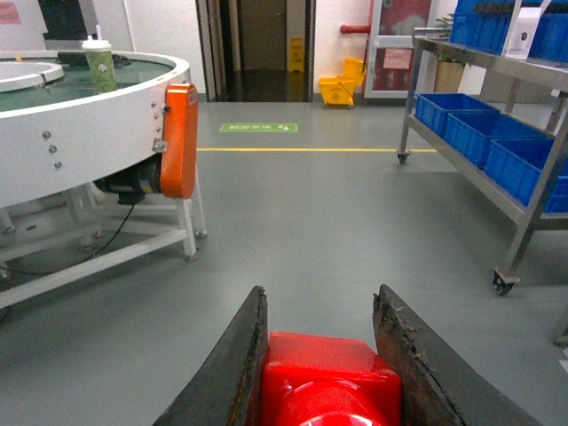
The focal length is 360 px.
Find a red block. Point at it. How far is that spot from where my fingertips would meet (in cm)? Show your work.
Where the fingertips would meet: pixel (320, 302), depth ≈ 10.1 cm
Red block: pixel (329, 385), depth ≈ 7.4 cm
Ahead = object depth - fingertip depth = 7.4 - 10.1 = -2.7 cm
Right of the fingertips ≈ -0.1 cm
Down from the fingertips ≈ 1.1 cm
Distance = sqrt(ahead^2 + right^2 + down^2) = sqrt((-2.7)^2 + (-0.1)^2 + 1.1^2) = 2.9 cm
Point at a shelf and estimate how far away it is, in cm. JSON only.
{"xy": [484, 185], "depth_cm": 164.7}
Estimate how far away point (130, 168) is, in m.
1.363
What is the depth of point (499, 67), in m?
1.542
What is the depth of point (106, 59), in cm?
121.0
